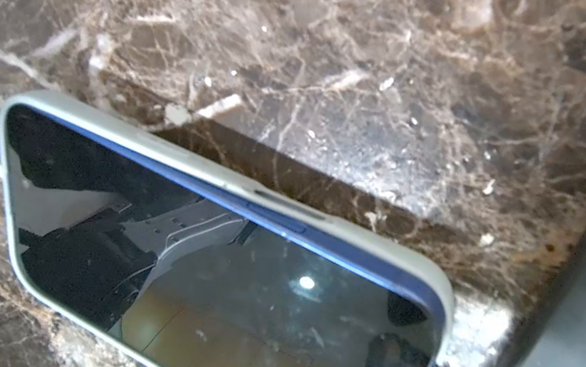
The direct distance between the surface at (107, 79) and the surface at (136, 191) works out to 3.7 cm.
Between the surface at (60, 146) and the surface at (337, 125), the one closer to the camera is the surface at (337, 125).
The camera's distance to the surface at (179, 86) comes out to 13.9 cm.
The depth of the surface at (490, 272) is 10.5 cm.
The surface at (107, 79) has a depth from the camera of 15.2 cm.
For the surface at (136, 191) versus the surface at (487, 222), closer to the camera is the surface at (487, 222).
